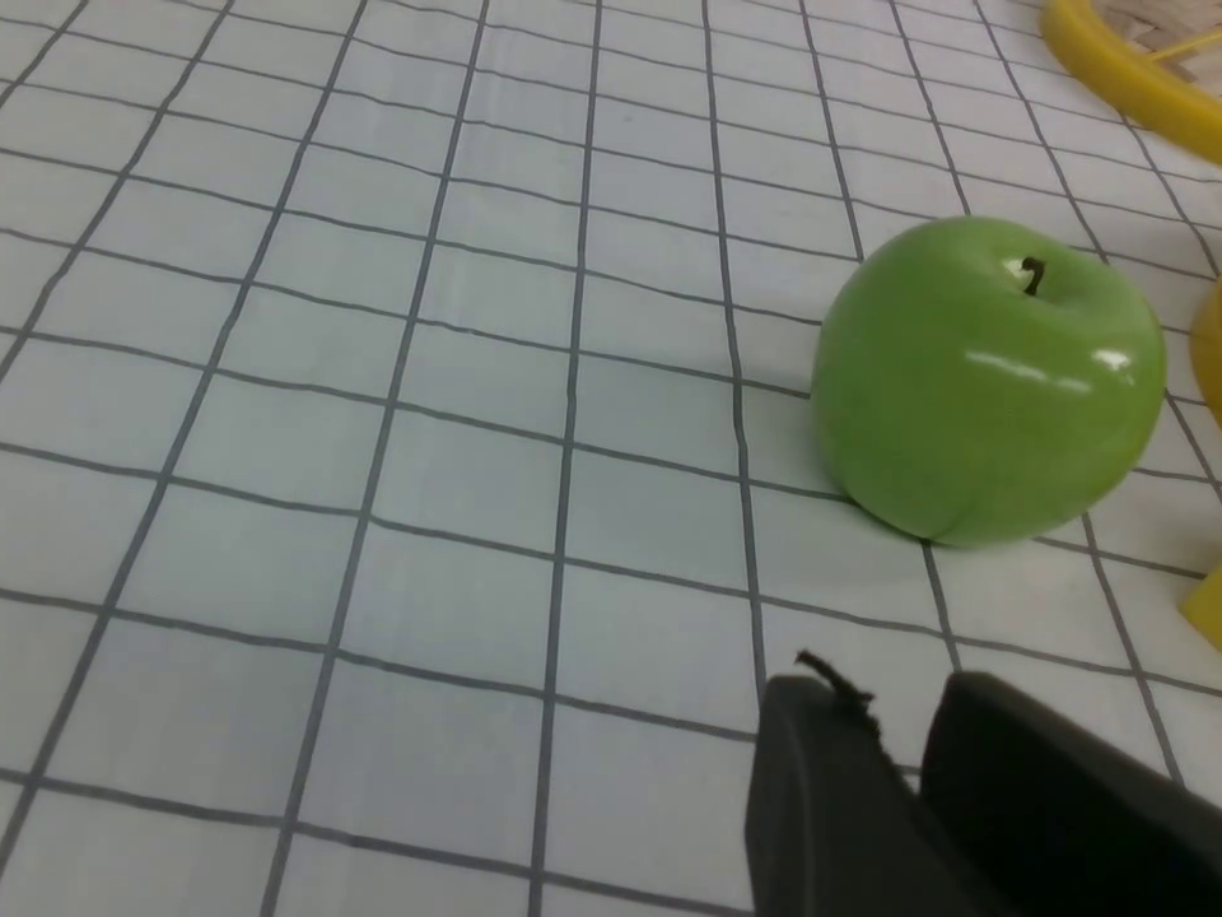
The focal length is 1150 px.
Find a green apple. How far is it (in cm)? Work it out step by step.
Location: (990, 339)
Opposite edges: (915, 535), (1051, 240)
Size in pixels = √((1051 − 915)² + (535 − 240)²) = 325 px
Actual size ≈ 7.7 cm
Depth = focal length × actual size ÷ size in pixels = 1150 × 7.7 ÷ 325 = 27.2 cm
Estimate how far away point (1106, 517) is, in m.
0.319
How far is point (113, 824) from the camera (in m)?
0.207
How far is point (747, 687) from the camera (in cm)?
25.5
